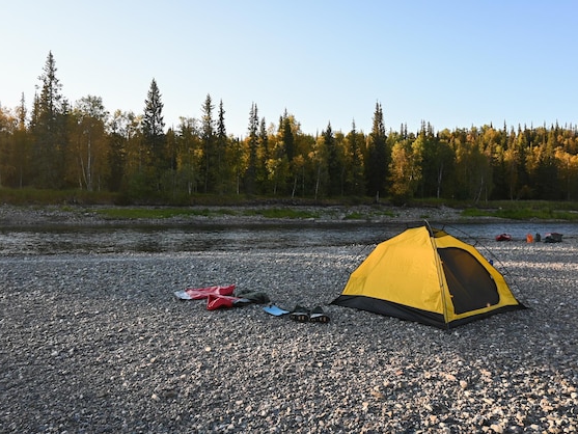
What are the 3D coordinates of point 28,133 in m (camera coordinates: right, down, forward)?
(-37.81, -12.14, 62.90)

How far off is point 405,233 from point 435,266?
145cm

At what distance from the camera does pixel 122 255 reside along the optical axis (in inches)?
848

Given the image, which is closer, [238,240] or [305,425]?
[305,425]

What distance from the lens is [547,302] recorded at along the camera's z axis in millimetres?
10986

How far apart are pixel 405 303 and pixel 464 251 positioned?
79.3 inches

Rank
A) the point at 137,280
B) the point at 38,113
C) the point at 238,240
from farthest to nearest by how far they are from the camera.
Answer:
the point at 38,113 → the point at 238,240 → the point at 137,280

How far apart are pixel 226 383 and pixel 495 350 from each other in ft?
15.5

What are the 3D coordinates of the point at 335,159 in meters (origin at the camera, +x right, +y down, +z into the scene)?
(8.35, -10.27, 75.95)

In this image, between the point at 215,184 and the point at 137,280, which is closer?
the point at 137,280

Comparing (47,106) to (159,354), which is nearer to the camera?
(159,354)

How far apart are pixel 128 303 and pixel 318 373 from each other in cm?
622

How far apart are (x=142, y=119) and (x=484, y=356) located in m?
67.8

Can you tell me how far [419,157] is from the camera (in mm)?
77152

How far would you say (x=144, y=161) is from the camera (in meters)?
65.7

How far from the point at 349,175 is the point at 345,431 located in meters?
73.4

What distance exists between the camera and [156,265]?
17.2 meters

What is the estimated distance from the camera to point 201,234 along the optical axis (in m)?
35.2

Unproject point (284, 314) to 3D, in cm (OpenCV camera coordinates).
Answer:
(-9, 223, 983)

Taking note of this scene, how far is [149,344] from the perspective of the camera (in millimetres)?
7906

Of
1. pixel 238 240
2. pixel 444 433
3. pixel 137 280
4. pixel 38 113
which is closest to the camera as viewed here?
pixel 444 433

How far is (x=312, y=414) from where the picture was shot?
5362mm

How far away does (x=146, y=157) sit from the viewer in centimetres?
6540
